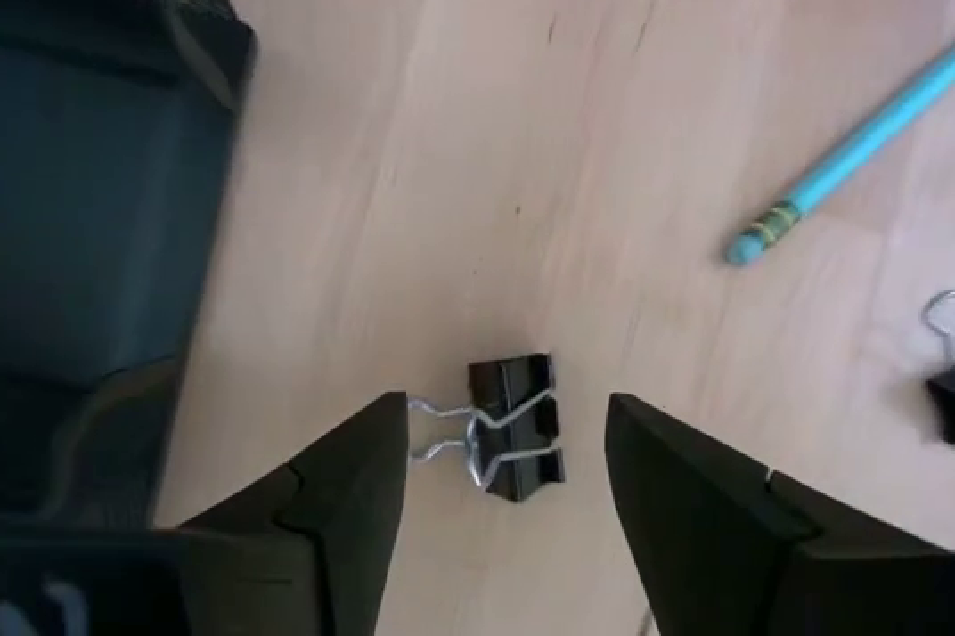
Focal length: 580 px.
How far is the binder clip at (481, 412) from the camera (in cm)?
14.5
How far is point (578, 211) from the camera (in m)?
0.148
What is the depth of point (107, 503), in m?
0.132
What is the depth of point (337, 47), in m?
0.141
